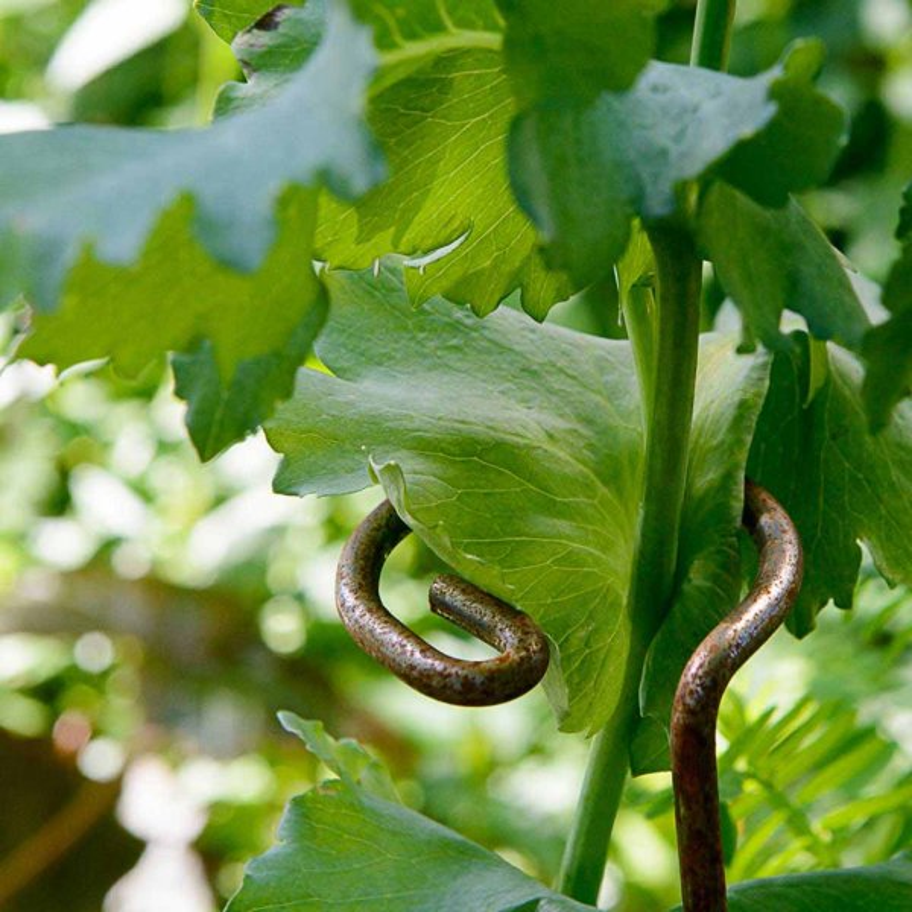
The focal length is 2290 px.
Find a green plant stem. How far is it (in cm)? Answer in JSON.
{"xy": [646, 549], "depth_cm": 52.1}
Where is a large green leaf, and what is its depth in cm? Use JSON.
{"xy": [509, 458], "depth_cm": 52.5}
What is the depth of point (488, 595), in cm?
49.0
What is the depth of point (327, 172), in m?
0.379
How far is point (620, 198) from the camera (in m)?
0.420
